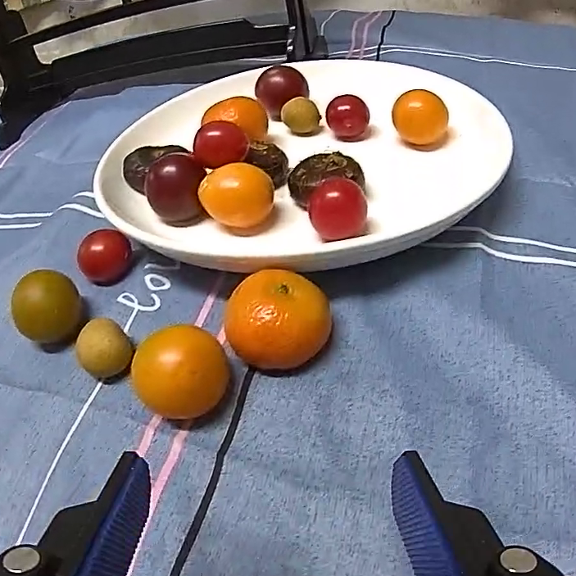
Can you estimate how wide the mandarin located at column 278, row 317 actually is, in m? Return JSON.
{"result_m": 0.043}
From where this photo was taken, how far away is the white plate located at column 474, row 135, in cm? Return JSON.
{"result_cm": 28.7}
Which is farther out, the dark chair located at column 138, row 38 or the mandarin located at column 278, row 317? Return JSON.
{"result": "dark chair"}
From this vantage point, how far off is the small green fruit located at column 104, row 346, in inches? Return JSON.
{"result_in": 8.4}
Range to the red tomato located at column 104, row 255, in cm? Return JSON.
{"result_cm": 26.1}
